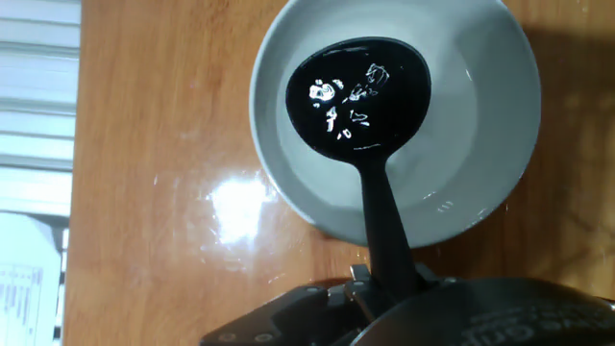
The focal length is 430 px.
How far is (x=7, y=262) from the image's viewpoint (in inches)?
15.24

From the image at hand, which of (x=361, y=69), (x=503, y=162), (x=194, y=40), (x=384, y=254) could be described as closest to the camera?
(x=384, y=254)

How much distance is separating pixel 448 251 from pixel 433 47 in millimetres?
166

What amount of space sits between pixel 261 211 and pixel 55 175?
185 millimetres

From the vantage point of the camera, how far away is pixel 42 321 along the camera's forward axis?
38.6 cm

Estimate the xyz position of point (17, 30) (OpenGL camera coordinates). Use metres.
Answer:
(-0.262, 0.128, -0.385)

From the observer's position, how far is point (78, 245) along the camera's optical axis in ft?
1.252

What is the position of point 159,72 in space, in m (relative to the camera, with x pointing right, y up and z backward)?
(-0.133, 0.088, -0.376)

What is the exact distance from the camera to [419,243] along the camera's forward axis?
0.285 m

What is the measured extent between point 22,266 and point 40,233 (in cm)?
3.5

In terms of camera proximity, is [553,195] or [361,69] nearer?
[361,69]

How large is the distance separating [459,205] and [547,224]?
0.101 meters

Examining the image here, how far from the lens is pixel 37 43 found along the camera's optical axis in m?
0.384

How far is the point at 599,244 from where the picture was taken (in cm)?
35.6

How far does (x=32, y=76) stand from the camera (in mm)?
384

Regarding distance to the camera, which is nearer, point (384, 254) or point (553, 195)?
point (384, 254)

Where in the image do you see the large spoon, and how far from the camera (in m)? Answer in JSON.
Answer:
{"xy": [360, 94], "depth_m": 0.230}

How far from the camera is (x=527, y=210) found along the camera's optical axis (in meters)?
0.360
